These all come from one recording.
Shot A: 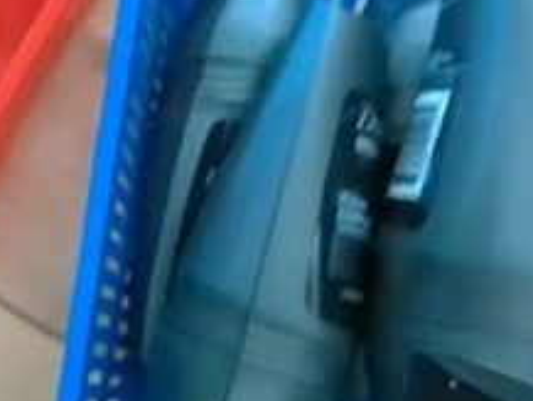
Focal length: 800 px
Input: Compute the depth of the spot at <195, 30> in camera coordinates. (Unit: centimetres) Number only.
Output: 21.4
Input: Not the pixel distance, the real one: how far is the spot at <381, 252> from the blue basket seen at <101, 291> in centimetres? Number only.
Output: 6.3
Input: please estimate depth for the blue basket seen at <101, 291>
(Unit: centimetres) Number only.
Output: 18.4
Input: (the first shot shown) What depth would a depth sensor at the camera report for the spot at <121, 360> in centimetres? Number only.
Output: 20.4
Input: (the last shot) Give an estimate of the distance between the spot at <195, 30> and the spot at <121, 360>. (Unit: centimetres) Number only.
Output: 8.8
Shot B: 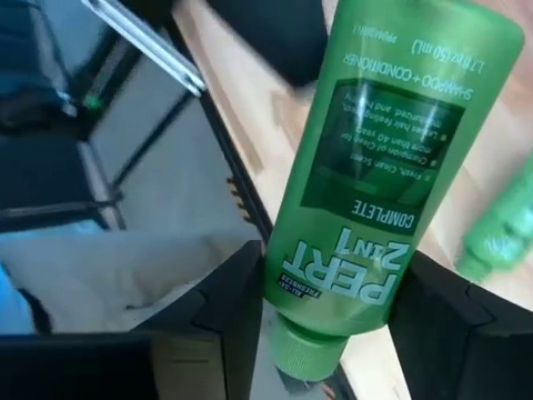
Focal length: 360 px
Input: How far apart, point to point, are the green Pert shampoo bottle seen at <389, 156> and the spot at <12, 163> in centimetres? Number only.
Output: 263.3
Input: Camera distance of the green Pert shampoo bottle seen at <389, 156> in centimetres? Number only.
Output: 6.9
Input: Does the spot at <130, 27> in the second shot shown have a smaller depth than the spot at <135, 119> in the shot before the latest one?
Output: No.
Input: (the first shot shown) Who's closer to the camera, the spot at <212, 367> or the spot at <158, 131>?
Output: spot at <212, 367>
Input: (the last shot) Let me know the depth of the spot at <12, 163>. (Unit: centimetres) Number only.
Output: 221.7
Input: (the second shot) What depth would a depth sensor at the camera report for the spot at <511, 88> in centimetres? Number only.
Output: 23.2
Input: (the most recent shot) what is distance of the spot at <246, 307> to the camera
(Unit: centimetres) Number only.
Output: 7.7
